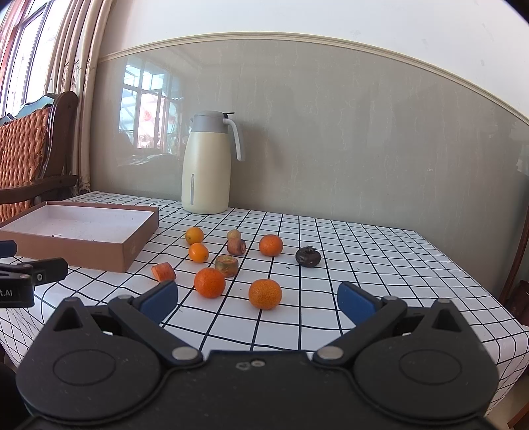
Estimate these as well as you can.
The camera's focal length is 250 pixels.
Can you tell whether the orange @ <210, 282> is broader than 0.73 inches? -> yes
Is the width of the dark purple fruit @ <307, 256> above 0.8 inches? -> yes
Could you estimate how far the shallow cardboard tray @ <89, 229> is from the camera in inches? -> around 17.9 inches
